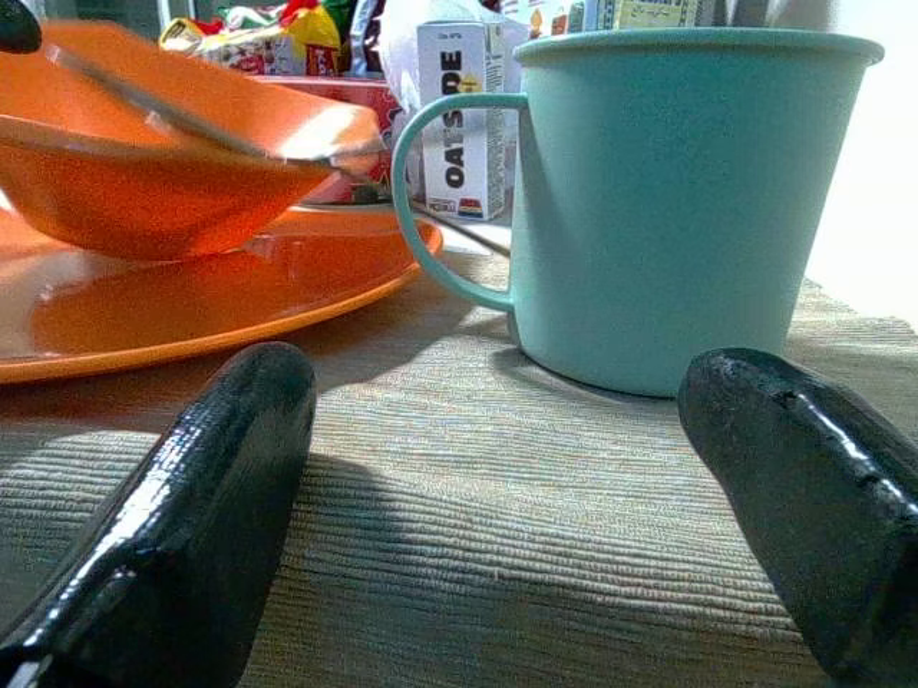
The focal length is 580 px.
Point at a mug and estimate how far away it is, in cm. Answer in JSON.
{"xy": [677, 154], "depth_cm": 12.4}
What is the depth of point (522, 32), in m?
0.354
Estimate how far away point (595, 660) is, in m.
0.079
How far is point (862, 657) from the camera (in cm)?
6.3
